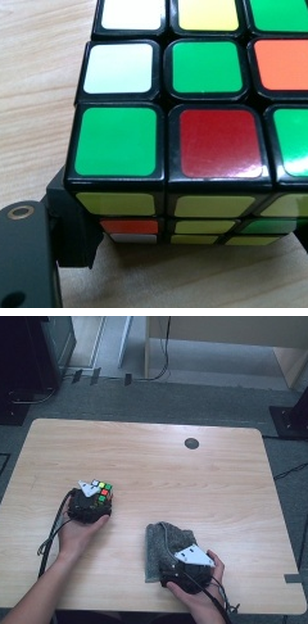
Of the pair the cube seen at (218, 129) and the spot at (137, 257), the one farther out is the spot at (137, 257).
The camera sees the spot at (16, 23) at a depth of 158 millimetres.
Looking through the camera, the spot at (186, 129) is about 58 millimetres away.
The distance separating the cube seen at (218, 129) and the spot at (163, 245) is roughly 57 millimetres.
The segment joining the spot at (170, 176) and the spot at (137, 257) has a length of 55 millimetres.
